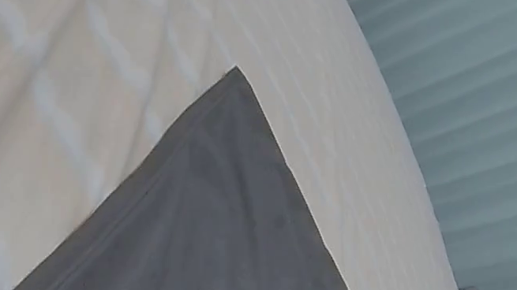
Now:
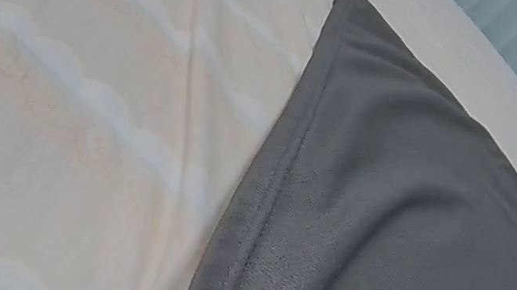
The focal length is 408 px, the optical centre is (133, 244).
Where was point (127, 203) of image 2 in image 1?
out of view
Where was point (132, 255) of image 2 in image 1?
out of view
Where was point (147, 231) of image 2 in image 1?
out of view
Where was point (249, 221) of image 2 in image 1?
out of view
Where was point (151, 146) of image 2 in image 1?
out of view
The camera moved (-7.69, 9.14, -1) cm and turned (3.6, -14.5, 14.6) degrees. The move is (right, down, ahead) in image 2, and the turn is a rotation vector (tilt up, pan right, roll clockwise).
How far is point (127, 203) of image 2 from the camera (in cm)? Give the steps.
In image 1: out of view, so can't triangulate
Estimated depth ≈ 14.4 cm
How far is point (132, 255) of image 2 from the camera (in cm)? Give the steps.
In image 1: out of view, so can't triangulate
Estimated depth ≈ 13.7 cm
